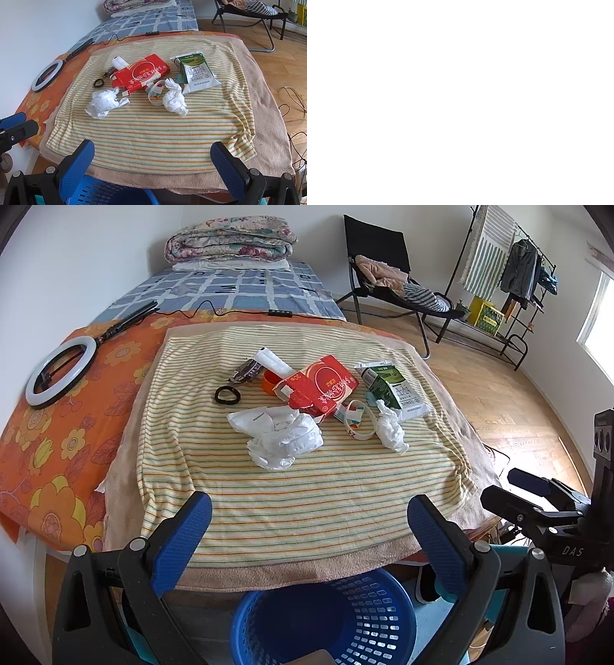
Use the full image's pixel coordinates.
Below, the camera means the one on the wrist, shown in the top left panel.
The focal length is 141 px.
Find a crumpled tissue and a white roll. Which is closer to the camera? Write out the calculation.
Crumpled tissue: pixel (174, 99), depth ≈ 27.9 cm
White roll: pixel (119, 62), depth ≈ 40.3 cm
Comparison: 27.9 < 40.3
Closer to the camera: crumpled tissue
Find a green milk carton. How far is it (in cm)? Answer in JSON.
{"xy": [195, 73], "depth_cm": 31.6}
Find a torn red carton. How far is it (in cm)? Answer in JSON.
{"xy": [142, 75], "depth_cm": 34.7}
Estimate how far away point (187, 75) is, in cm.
31.0
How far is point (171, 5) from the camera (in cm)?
111.5
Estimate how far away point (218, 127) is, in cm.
24.8
